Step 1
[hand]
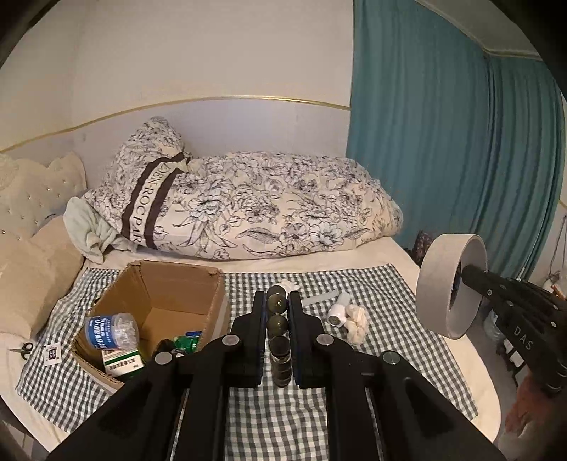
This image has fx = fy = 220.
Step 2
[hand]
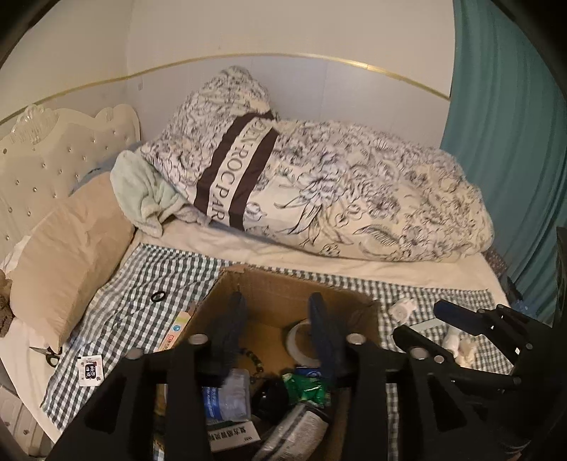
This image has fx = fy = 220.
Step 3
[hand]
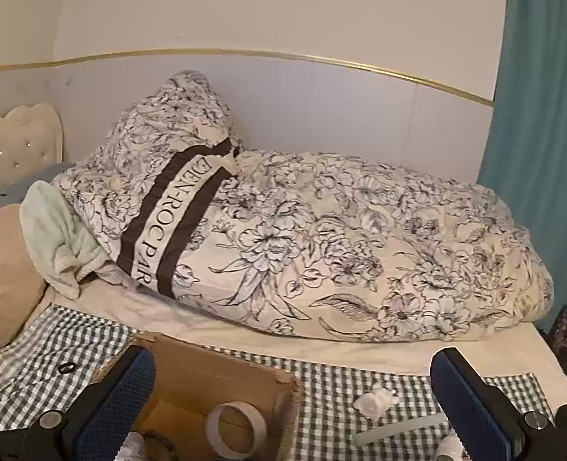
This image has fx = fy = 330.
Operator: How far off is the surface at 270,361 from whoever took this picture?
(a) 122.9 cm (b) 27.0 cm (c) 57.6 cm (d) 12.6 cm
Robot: c
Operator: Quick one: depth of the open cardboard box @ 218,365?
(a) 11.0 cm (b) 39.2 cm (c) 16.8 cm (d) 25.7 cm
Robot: b
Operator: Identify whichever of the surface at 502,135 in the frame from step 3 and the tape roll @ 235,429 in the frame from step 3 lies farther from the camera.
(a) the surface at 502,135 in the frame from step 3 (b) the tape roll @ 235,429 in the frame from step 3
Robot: a
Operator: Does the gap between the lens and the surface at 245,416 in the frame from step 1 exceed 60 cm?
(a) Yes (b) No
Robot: b
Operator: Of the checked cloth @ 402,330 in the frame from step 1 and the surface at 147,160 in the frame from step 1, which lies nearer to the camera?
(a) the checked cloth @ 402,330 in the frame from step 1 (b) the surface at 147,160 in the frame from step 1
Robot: a
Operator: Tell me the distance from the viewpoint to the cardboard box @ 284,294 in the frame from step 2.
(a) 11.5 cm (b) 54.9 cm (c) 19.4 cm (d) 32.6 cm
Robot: d
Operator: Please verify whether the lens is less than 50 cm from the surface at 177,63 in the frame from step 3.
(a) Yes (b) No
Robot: b
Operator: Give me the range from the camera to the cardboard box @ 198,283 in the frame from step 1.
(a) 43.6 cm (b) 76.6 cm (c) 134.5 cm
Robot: a
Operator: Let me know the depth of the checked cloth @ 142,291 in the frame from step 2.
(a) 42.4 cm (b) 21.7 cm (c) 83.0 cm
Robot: a
